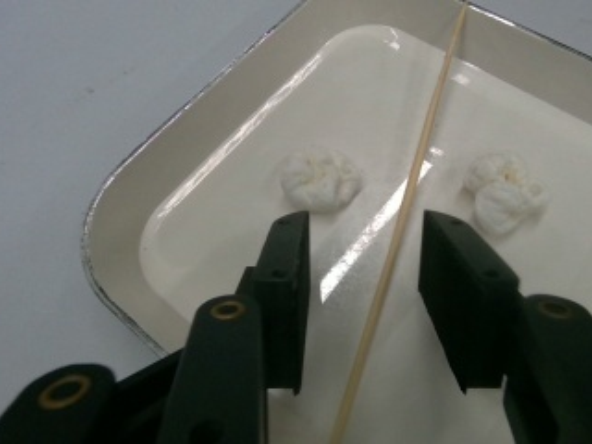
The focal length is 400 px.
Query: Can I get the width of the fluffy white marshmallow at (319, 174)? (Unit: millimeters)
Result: 18 millimetres
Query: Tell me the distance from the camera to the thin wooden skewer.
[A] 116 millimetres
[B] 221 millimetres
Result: [A] 116 millimetres
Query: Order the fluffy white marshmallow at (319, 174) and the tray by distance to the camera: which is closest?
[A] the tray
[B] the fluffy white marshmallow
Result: [B] the fluffy white marshmallow
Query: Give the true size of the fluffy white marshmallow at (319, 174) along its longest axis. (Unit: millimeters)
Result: 26 millimetres
